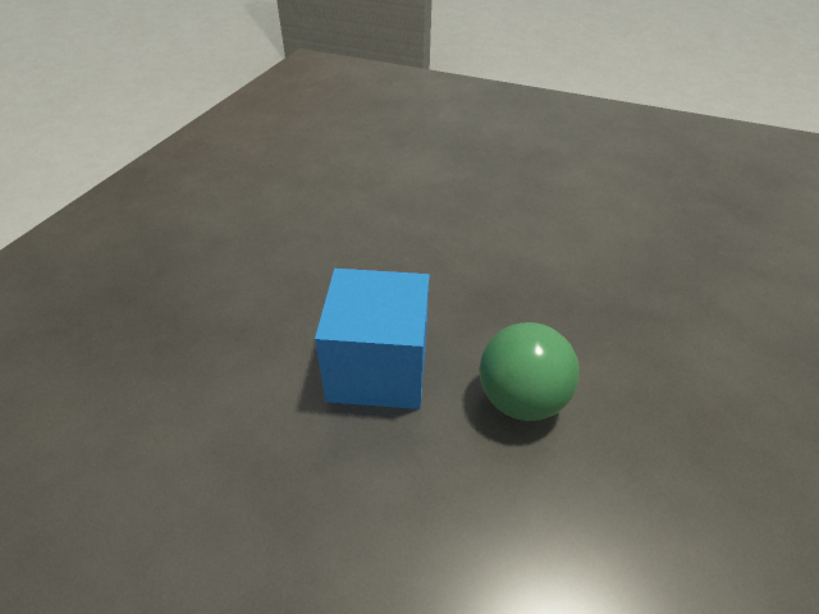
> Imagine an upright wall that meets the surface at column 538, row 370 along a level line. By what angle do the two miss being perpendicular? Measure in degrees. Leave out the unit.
38
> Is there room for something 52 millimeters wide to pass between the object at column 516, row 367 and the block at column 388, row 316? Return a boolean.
false
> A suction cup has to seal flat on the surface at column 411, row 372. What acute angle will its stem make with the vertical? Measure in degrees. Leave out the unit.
90
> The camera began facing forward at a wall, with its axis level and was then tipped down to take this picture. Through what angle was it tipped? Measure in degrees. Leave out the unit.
45
